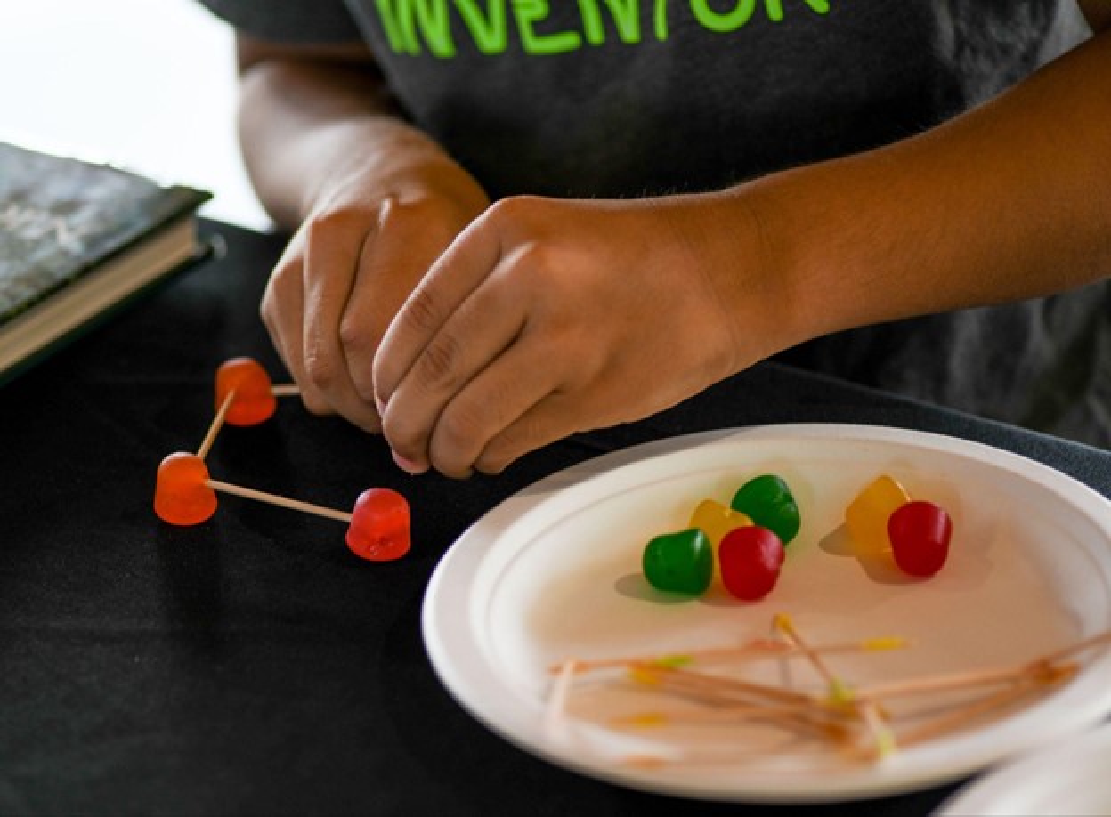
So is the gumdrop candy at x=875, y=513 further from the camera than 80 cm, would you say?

no

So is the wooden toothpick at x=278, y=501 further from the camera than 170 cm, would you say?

no

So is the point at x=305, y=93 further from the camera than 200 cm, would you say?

no

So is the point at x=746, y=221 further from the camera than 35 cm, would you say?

yes

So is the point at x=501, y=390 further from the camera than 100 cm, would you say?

no

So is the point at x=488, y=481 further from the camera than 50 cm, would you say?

yes

